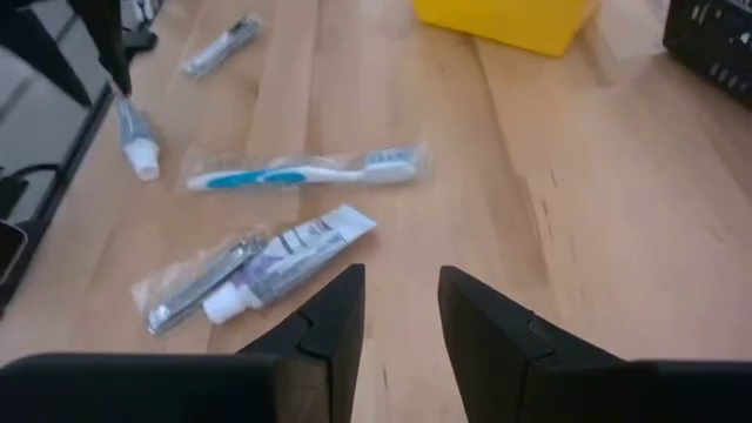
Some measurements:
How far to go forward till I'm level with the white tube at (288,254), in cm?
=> 9.3
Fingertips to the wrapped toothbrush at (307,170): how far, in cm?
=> 15.9
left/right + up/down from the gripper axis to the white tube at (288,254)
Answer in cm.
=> left by 5.7, then down by 3.9
